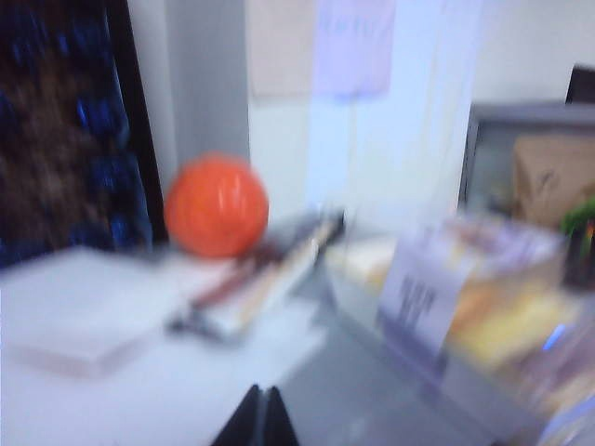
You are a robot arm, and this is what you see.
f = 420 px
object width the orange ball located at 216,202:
7.2 cm.
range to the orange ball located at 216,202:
28.6 cm.
